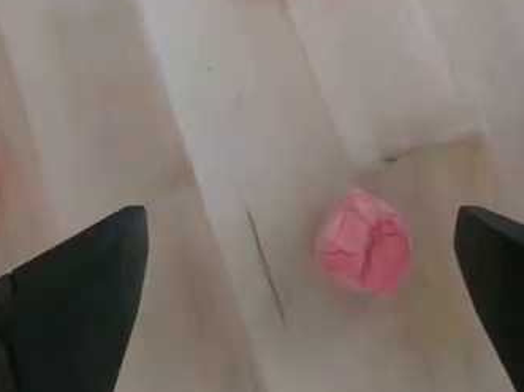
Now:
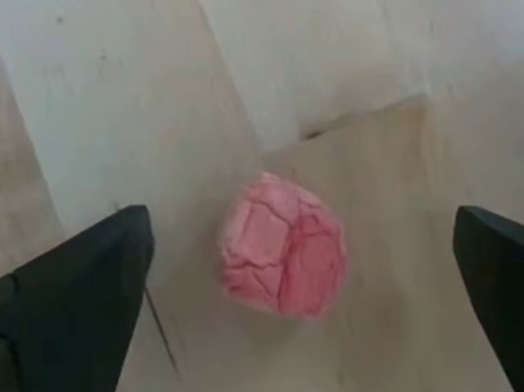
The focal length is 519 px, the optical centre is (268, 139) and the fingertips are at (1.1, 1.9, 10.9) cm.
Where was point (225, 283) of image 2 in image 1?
[324, 265]
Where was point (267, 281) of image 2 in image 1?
[354, 265]
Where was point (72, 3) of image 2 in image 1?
[218, 57]
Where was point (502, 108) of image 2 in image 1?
out of view
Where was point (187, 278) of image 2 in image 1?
[296, 260]
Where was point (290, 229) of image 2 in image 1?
[371, 229]
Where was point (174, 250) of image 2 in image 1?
[286, 240]
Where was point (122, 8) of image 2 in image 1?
[252, 61]
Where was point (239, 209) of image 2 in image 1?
[335, 213]
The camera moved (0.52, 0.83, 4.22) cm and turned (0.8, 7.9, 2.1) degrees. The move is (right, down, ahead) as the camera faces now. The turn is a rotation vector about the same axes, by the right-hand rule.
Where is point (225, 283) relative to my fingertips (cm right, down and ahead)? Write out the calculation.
In image 1: (324, 265)
Lens distortion: small
With the camera's turn undone = (324, 265) rotated by (-0.8, -7.9, -2.1) degrees = (257, 271)
Disparity in x = 257 − 225 = 32 px
Pixels from centre = 257 − 268 = -11 px
Depth = (focal length × move right − pixels from centre × move ahead) / disparity = (519 × 0.52 − (-11) × 4.22) / 32 = (269.88 − (-46.42)) / 32 = 316.3 / 32 = 9.9 cm
Right of the camera = (x − centre x) × depth / focal length = (225 − 268) × 9.9 / 519 = -0.8 cm
Down from the camera = (y − centre y) × depth / focal length = (283 − 139) × 9.9 / 519 = 2.7 cm
Offset = (right, down, depth) − fingertips = (-0.8, 2.7, 9.9) − (1.1, 1.9, 10.9) = (-1.9, 0.8, -1.0) cm
Would closing now pinch that exact spot? yes
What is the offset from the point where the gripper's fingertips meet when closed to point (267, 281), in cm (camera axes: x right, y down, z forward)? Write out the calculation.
In image 1: (354, 265)
Lens distortion: small, but there's too little parallax to triangulate reliably
Depth ≈ 9.4 cm
Right of the camera = (x − centre x) × depth / focal length = (267 − 268) × 9.4 / 519 = 0.0 cm
Down from the camera = (y − centre y) × depth / focal length = (281 − 139) × 9.4 / 519 = 2.6 cm
Offset = (right, down, depth) − fingertips = (0.0, 2.6, 9.4) − (1.1, 1.9, 10.9) = (-1.1, 0.7, -1.5) cm
Would closing now pinch that exact spot? yes
